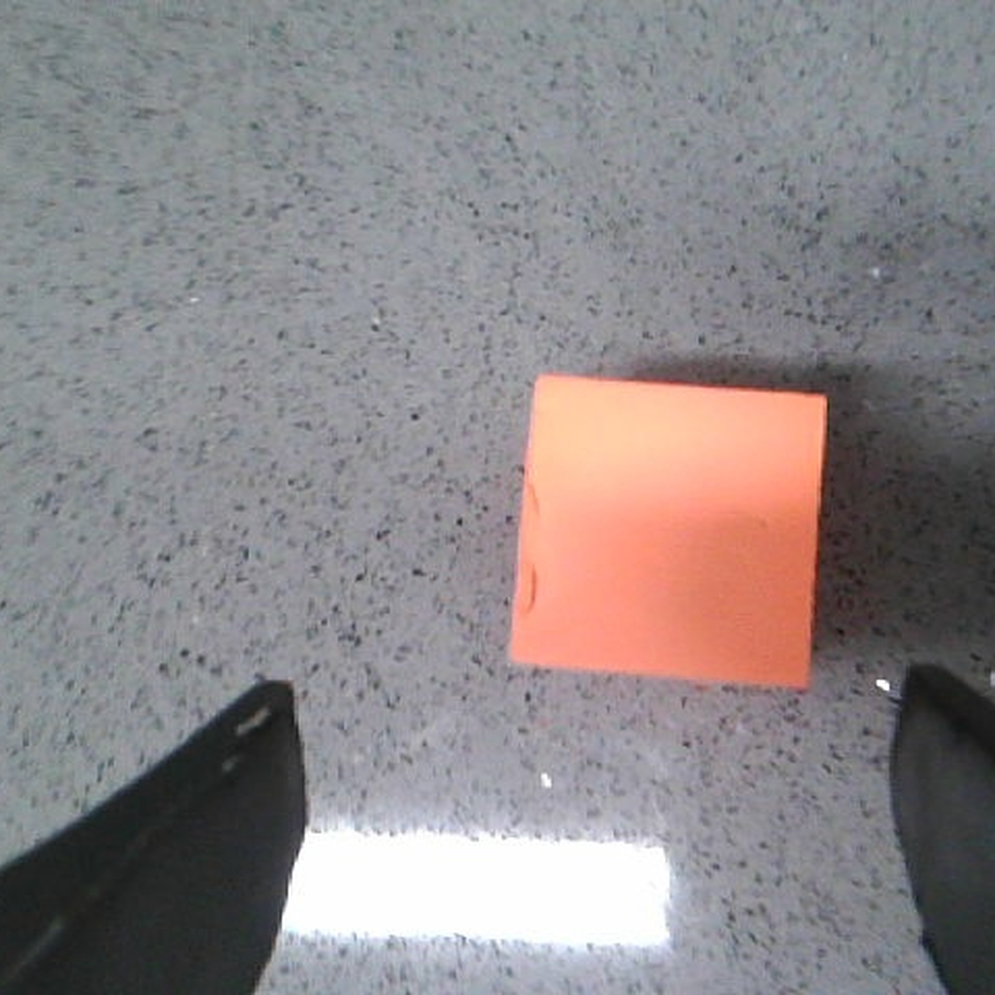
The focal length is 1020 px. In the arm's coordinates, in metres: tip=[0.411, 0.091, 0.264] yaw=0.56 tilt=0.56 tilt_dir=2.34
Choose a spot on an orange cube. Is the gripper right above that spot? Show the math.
Orange cube: pixel (670, 513)
Spot straight below the gripper: (697, 703)
Gap right in the image: about -0.001 m
Gap up in the image: about 0.040 m
Image right, in the arm's axes = (cos(yaw), sin(yaw)) = (cos(0.56), sin(0.56)) = (0.847, 0.531)
Image up, in the arm's axes = (-sin(yaw), cos(yaw)) = (-0.531, 0.847)
Move = gap right * image right + gap up * image up = -0.001 * (0.847, 0.531) + 0.040 * (-0.531, 0.847) = (-0.022, 0.033) m
Goal = tip + move = (0.411, 0.091) + (-0.022, 0.033) = (0.389, 0.124) m
Distance to move = sqrt((-0.022)^2 + 0.033^2) = 0.040 m
Lined up (within 0.02 m)? 0.040 >= 0.02, so no
